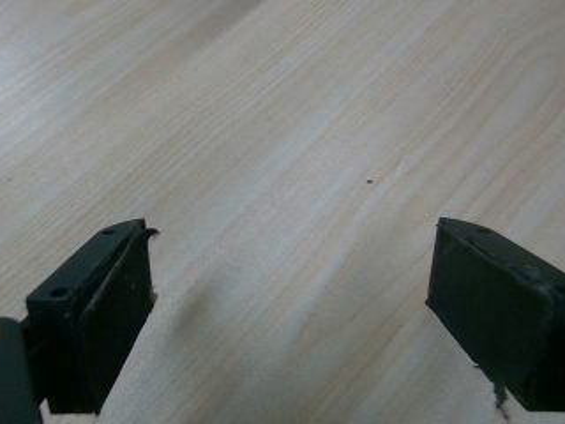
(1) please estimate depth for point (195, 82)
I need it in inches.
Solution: 6.1 in.
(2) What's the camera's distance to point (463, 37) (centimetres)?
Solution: 15.9 cm.
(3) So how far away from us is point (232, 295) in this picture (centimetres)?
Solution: 12.0 cm.
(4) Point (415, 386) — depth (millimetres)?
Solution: 109 mm.
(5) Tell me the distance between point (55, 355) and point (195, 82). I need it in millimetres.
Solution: 120 mm.
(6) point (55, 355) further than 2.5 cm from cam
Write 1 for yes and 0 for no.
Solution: 1
